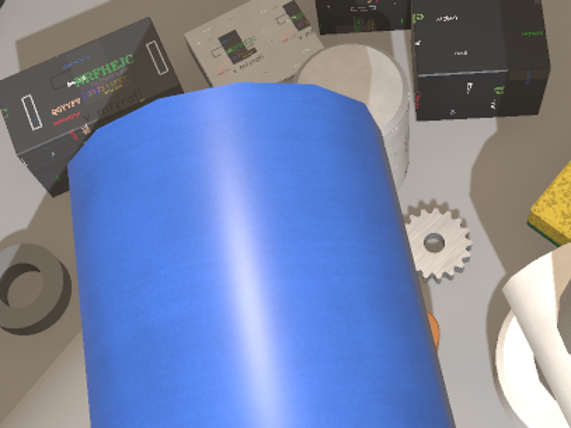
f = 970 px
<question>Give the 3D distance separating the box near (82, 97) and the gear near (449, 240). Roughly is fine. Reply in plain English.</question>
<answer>0.27 m or so.</answer>
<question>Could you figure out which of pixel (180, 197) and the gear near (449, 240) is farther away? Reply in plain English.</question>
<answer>The farther one is the gear near (449, 240).</answer>
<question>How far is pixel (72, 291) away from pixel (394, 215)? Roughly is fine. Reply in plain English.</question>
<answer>That's roughly 0.45 m.</answer>
